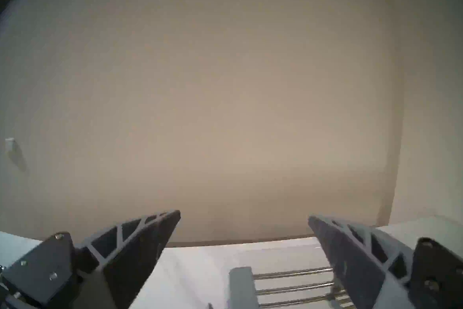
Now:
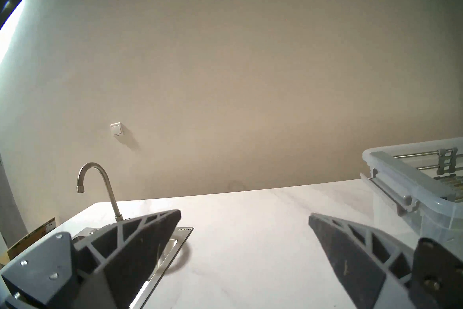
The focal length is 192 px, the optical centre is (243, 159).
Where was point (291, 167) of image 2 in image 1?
[197, 214]
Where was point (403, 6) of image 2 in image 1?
[343, 51]
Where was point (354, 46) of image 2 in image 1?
[277, 91]
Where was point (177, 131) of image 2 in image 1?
[65, 157]
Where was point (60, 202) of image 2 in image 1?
out of view
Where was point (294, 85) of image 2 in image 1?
[207, 124]
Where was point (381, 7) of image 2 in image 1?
[316, 51]
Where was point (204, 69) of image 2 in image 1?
[104, 90]
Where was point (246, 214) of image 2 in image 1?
hidden
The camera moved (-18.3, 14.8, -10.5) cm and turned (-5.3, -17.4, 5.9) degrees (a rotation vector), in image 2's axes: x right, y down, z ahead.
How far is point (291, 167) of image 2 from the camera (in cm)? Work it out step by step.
Match in image 1: (197, 214)
Lens distortion: small
Without the rotation = (197, 214) rotated by (5.3, 17.4, -5.9) degrees = (261, 195)
Parallax in x = 261 - 291 = -30 px
Pixels from centre = 261 - 243 = 18 px
Depth = (focal length × move right - pixels from centre × move ahead) / parallax = (192 × (-18.3) - 18 × (-10.5)) / (-30) = (-3513.6 - (-189)) / (-30) = -3324.6 / (-30) = 110.8 cm
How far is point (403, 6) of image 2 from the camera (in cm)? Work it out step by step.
Match in image 1: (343, 51)
Lens distortion: too large to triangulate
Estimated depth ≈ 78.1 cm
